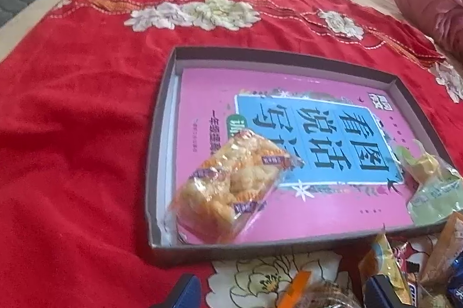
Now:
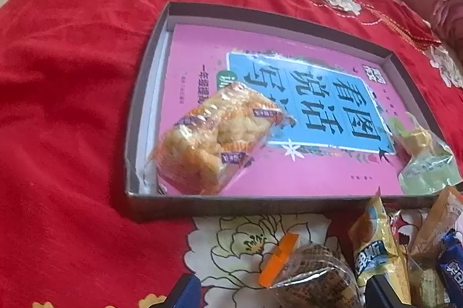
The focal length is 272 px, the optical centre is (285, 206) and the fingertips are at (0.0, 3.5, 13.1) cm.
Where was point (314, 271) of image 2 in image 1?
out of view
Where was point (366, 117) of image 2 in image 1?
[374, 148]
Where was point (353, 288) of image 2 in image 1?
out of view
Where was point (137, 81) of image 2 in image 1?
[151, 132]
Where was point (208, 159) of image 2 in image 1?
[222, 210]
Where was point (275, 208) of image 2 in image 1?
[288, 249]
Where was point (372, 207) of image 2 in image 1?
[378, 244]
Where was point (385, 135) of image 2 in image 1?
[394, 165]
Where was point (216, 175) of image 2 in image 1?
[231, 225]
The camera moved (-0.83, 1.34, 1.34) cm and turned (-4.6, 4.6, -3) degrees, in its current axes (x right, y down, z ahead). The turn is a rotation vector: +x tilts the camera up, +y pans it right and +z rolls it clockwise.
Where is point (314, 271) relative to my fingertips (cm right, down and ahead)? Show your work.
Match in image 1: out of view, so can't triangulate
Estimated depth ~ 13.9 cm
Right of the camera = (x - centre x) * depth / focal length = (314 - 285) * 13.9 / 272 = 1.5 cm
Down from the camera = (y - centre y) * depth / focal length = (271 - 206) * 13.9 / 272 = 3.3 cm
Offset = (right, down, depth) - fingertips = (1.5, 3.3, 13.9) - (0.0, 3.5, 13.1) = (1.5, -0.2, 0.8) cm
Between the fingers? maybe
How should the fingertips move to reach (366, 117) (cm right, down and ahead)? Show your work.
Match in image 1: (374, 148)
Lens distortion: too large to triangulate
Estimated depth ~ 26.8 cm
Right of the camera ~ 8.5 cm
Down from the camera ~ -9.5 cm
Offset = (right, down, depth) - fingertips = (8.5, -9.5, 26.8) - (0.0, 3.5, 13.1) = (8.5, -13.0, 13.7) cm
Between the fingers? no
